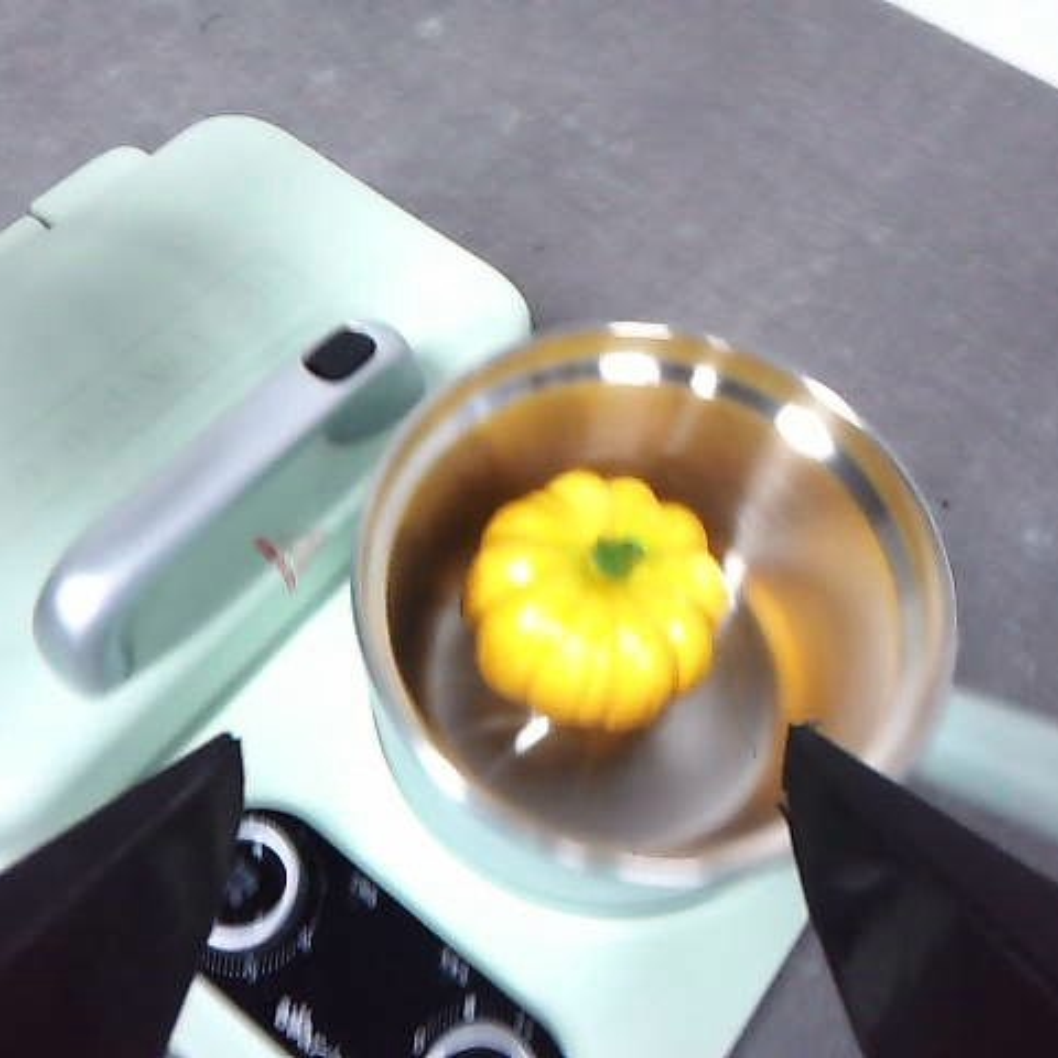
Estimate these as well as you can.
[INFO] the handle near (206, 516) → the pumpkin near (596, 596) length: 11.3 cm
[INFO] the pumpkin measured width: 7.9 cm
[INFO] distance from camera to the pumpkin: 29.2 cm
